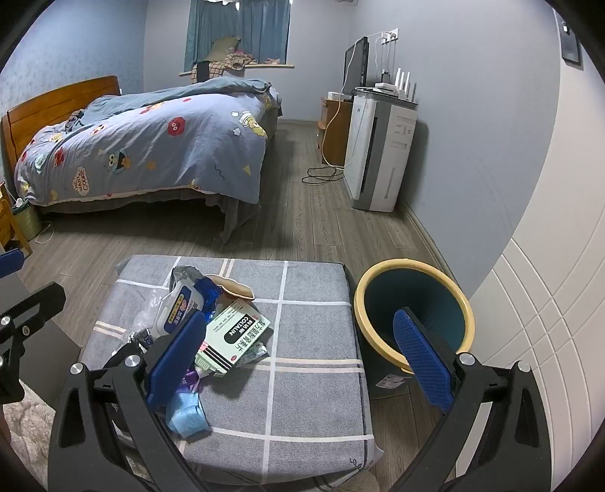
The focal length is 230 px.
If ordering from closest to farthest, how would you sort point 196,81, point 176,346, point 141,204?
point 176,346, point 141,204, point 196,81

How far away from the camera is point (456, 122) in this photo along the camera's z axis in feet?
2.097

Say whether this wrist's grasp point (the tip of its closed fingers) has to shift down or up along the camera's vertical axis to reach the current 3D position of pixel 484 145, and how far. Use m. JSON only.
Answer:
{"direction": "up", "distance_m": 0.365}

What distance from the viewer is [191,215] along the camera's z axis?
1.024m

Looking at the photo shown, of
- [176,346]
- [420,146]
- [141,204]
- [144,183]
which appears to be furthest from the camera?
[141,204]

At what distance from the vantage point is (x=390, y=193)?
1110 mm

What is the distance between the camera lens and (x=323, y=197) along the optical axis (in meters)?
1.241

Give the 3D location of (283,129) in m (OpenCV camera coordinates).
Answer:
(-0.196, -1.450, 2.585)

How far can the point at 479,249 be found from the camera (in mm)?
583

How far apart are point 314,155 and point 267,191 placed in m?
0.789

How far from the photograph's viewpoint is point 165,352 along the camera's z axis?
0.227 feet

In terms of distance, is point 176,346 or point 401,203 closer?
point 176,346

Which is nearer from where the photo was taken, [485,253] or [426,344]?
[426,344]

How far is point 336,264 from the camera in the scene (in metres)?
0.504

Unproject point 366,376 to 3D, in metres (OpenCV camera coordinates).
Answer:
(0.134, 0.255, 0.400)

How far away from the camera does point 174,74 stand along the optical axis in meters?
2.349

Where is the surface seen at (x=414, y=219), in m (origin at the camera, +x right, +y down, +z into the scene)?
(0.559, -0.139, 1.024)

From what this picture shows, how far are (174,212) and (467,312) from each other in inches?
48.07

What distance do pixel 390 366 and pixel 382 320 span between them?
228 mm

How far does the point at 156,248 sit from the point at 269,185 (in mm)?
735

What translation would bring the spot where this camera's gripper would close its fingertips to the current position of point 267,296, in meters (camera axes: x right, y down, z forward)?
(-0.063, 0.055, 0.299)

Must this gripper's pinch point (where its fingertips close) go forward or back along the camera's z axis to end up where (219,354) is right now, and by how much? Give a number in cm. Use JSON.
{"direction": "forward", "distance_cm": 15.8}

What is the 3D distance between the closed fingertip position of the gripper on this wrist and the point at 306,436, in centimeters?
24.3

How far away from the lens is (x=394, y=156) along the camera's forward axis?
981 mm

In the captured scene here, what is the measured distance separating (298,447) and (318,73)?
11.410ft

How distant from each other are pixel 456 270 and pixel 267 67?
3.241 metres

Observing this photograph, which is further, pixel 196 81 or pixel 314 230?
pixel 196 81
